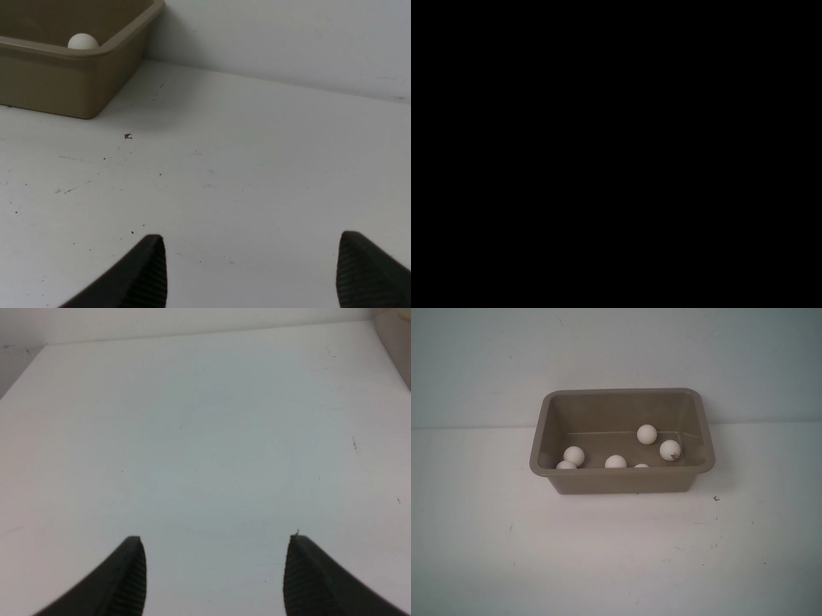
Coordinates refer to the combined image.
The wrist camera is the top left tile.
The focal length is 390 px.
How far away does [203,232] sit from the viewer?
0.324 metres

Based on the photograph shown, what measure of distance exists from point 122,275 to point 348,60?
1.735 feet

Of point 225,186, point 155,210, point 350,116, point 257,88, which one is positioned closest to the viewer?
point 155,210

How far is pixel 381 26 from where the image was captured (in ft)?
1.668

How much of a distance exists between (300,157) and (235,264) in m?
0.170

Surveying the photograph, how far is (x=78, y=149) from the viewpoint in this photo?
15.86 inches

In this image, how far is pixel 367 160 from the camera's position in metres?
0.428

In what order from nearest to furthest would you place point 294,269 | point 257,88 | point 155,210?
point 294,269, point 155,210, point 257,88

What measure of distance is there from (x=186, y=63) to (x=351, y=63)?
242 mm

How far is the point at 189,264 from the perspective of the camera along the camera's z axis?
0.297m

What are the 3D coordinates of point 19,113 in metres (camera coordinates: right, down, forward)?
(-0.202, -0.043, 0.446)

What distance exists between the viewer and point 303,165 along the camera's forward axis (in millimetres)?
411

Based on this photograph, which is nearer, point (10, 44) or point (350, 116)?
point (10, 44)

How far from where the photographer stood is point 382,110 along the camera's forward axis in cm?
53.0

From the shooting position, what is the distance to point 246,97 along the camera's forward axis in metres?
0.527

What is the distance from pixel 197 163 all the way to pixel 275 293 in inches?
6.39

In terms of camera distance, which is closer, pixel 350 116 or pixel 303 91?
pixel 350 116

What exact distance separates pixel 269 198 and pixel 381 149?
7.01 inches

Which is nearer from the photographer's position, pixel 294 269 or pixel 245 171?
pixel 294 269

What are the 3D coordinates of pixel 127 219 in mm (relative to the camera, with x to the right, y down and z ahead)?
(-65, 55, 331)

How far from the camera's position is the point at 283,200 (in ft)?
1.191

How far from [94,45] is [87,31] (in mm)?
41

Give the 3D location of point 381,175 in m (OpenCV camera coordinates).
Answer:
(0.190, 0.023, 0.407)
